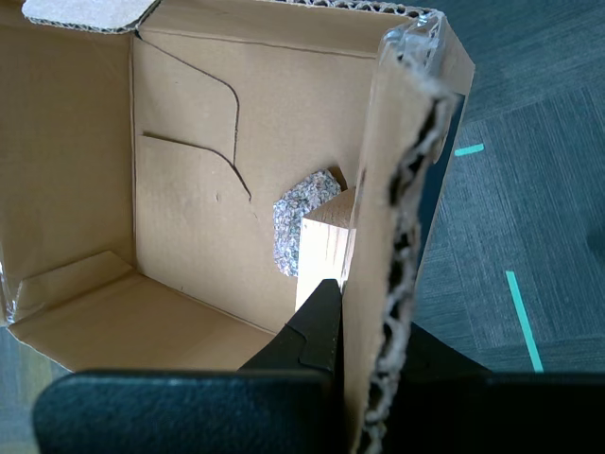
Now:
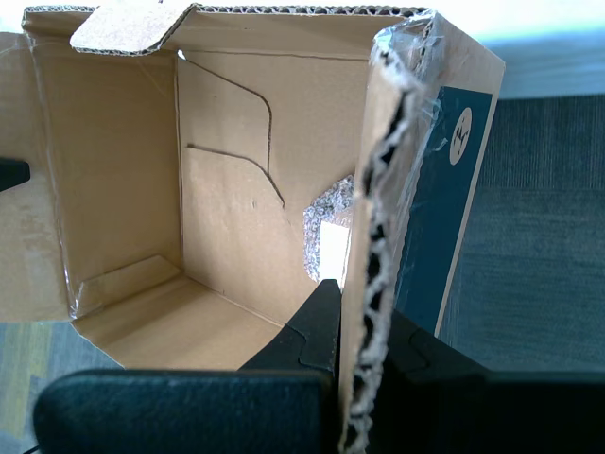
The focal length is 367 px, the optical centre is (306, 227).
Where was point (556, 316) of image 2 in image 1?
[477, 30]
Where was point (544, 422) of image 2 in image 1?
on the gripper
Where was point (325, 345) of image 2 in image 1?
on the gripper
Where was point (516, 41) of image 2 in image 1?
out of view
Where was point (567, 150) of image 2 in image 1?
out of view
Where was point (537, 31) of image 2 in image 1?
out of view
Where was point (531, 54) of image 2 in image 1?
out of view
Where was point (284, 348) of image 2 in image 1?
on the gripper
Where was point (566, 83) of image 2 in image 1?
out of view
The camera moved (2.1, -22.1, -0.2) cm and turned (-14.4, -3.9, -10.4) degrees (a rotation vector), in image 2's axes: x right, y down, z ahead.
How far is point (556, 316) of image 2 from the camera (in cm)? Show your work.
In image 1: (477, 30)
Lens distortion: small
With the camera's turn undone = (477, 30) rotated by (14.4, 3.9, 10.4) degrees = (595, -74)
Shift in y = -74 - 316 = -390 px
Pixels from centre = -74 - 227 = -301 px
Depth = (focal length * move down - pixels from centre * move ahead) / shift = (367 * (-22.1) - (-301) * (-0.2)) / (-390) = (-8110.7 - 60.2) / (-390) = -8170.9 / (-390) = 21.0 cm
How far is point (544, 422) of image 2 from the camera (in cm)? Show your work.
In image 1: it moves with the camera, so can't triangulate
Depth by eye ~ 3.5 cm
